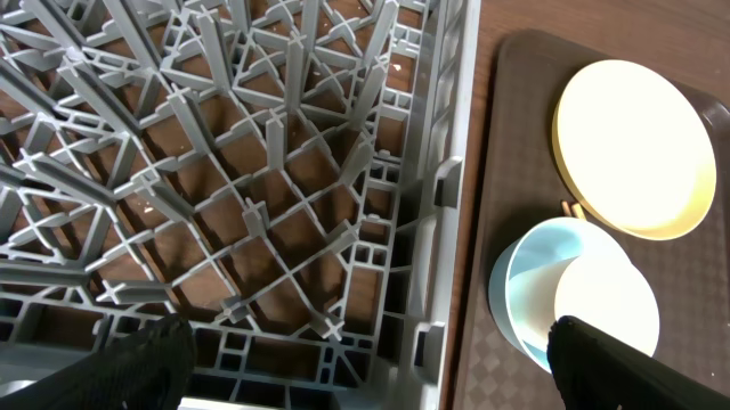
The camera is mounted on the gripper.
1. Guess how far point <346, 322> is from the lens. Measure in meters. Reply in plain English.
The estimated depth of point <346, 322> from the camera is 0.28 m.
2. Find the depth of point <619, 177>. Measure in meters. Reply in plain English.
Point <619, 177> sits 0.36 m from the camera.
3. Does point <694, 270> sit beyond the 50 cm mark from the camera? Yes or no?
No.
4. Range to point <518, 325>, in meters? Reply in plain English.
The depth of point <518, 325> is 0.27 m.
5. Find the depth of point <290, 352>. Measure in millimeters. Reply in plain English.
Looking through the camera, point <290, 352> is about 263 mm away.
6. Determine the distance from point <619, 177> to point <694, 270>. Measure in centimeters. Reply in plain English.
Point <619, 177> and point <694, 270> are 12 cm apart.
